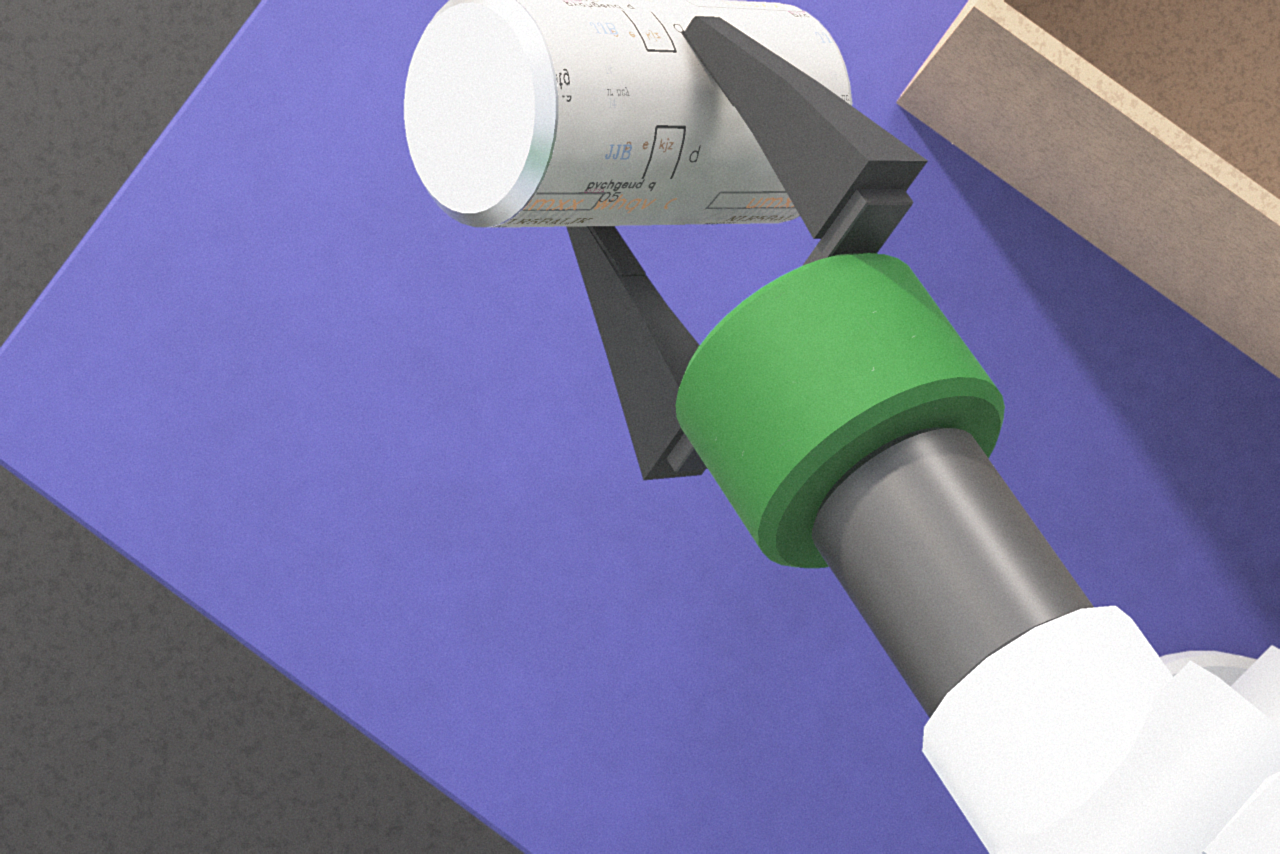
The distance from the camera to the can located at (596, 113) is 82 centimetres.
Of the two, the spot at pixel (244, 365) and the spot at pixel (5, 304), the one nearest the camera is the spot at pixel (244, 365).
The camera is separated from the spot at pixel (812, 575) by 113 centimetres.
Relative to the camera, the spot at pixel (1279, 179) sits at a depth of 113 centimetres.
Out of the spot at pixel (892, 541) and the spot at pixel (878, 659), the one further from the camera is the spot at pixel (878, 659).
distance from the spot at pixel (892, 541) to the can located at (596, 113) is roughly 15 centimetres
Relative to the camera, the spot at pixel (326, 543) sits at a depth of 113 centimetres.
